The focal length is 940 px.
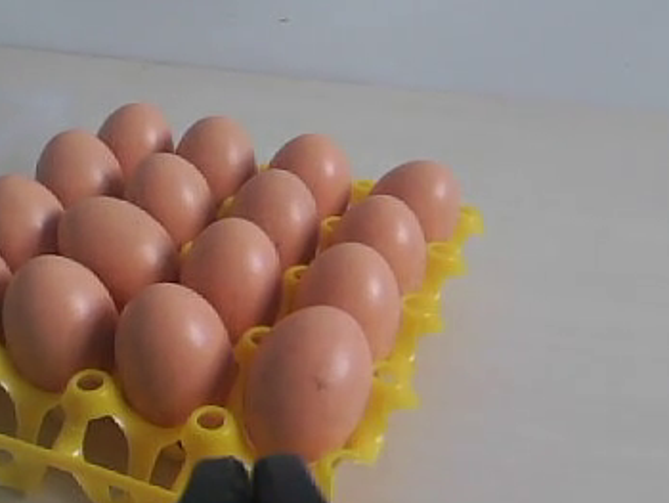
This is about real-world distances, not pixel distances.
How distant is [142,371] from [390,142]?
33.8cm

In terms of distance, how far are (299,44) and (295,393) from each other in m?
0.438

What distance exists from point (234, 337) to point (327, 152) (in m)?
0.121

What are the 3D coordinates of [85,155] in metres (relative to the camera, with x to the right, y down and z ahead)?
(-0.116, -0.045, 0.431)

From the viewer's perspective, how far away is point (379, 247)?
39.1cm

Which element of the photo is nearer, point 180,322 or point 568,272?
point 180,322

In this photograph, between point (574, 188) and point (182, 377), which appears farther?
point (574, 188)

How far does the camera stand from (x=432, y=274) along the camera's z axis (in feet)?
1.358

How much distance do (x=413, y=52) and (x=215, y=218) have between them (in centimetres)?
31.0

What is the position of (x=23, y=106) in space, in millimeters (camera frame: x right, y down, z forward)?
(-164, -77, 486)

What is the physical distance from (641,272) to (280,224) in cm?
21.1

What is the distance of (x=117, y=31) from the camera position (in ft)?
2.349

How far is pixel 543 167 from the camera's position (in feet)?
1.991

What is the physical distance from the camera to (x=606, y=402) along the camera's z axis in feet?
1.373

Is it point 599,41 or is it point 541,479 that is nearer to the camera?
point 541,479

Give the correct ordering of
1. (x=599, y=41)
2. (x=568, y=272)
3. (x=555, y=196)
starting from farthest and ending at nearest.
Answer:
(x=599, y=41) > (x=555, y=196) > (x=568, y=272)

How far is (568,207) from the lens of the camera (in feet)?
1.854

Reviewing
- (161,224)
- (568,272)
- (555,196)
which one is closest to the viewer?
(161,224)

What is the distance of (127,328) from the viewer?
1.078ft

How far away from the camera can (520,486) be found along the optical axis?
371 millimetres

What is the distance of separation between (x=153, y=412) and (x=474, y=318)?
190 millimetres

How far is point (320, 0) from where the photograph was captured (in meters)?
0.681

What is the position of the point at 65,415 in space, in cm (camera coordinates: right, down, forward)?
(-9.9, 6.1, 34.1)
